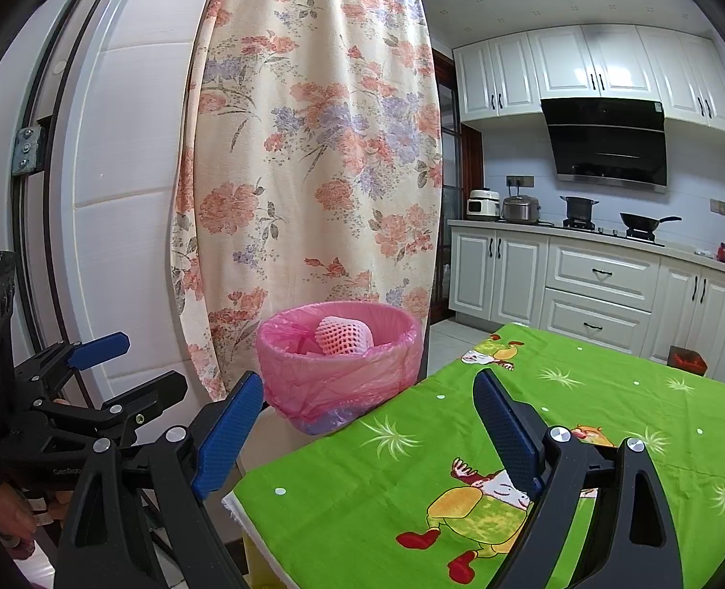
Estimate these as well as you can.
1. Order the point at x=221, y=120 and the pink liner at x=291, y=358 by distance to the camera: which is closest?
the pink liner at x=291, y=358
2. Is the point at x=280, y=395 in front of the point at x=195, y=160, as seen from the camera?
yes
3. What's the camera's distance to the point at x=547, y=261?
60.0 inches
4. What's the camera's distance to the point at x=313, y=423?
12.5 inches
